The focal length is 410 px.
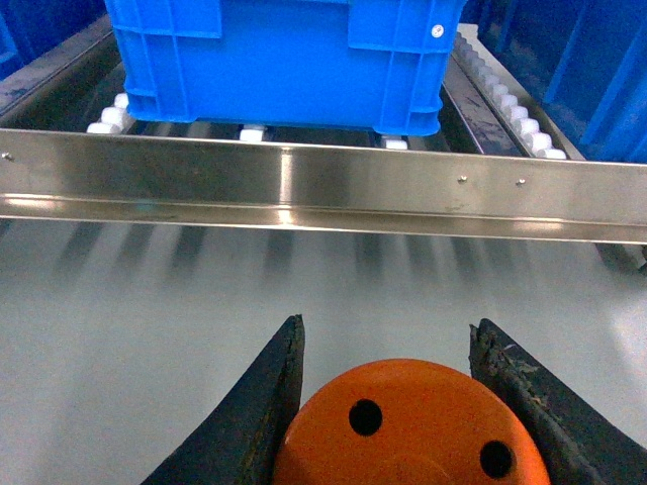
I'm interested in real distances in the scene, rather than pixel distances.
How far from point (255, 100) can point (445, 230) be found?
23.0 centimetres

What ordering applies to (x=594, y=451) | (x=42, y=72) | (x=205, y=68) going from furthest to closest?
(x=42, y=72) → (x=205, y=68) → (x=594, y=451)

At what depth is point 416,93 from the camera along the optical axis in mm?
402

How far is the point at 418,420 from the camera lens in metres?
0.07

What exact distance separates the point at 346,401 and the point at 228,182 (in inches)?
13.46

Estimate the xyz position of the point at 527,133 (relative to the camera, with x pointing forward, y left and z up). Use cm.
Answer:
(46.6, -23.0, 13.7)

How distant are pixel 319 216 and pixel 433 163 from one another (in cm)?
12.1

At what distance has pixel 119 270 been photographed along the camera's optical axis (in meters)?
0.68

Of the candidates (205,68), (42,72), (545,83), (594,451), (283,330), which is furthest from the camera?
(545,83)

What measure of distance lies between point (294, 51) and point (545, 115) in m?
0.35

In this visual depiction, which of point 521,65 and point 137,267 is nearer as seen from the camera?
point 521,65

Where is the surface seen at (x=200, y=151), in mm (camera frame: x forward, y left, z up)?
(362, 115, 91)

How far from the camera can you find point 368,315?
0.65 metres

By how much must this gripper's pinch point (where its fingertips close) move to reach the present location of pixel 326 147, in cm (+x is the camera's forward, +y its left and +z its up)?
(25.3, 1.2, 11.5)

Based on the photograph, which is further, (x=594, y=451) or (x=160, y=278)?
(x=160, y=278)

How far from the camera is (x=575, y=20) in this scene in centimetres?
44.4

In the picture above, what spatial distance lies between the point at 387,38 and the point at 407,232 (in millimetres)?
179

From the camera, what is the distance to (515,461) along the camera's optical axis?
0.07m

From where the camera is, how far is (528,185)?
393mm

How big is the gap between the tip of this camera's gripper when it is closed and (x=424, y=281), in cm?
63.2

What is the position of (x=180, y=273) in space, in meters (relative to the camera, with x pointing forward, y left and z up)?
(0.692, 0.254, -0.036)

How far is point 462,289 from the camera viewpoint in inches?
27.65

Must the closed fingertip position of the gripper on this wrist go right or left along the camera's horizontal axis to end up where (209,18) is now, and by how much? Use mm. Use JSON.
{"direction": "left", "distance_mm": 112}

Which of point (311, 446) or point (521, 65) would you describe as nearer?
point (311, 446)

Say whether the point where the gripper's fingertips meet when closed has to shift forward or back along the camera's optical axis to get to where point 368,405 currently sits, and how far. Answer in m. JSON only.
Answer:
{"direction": "back", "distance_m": 0.033}

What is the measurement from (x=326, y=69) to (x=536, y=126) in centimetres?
26.6

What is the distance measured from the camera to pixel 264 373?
77 millimetres
